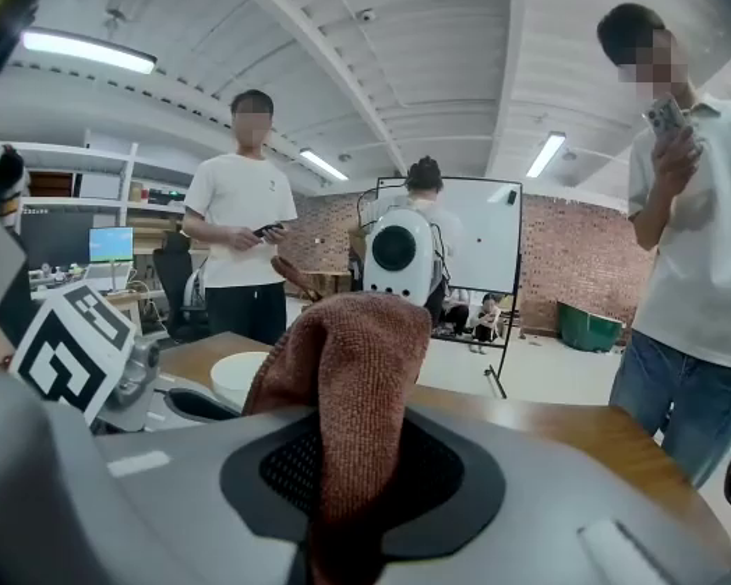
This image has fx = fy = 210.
Query: Is the spot at pixel (543,278) nearer than 7m to the camera or not?
Result: Yes.
Query: Give the pixel coordinates of the whiteboard.
Result: (481,243)
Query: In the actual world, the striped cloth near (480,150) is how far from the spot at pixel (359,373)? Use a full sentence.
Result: I can't answer that: there isn't a striped cloth in the photo.
Query: At which pixel can you see the cloth, and how far away, in m?
Result: (343,349), 0.08m
Query: Estimate the distance from the camera to the spot at pixel (307,169). Use a full sentence.
Result: The estimated depth of the spot at pixel (307,169) from the camera is 4.06m.
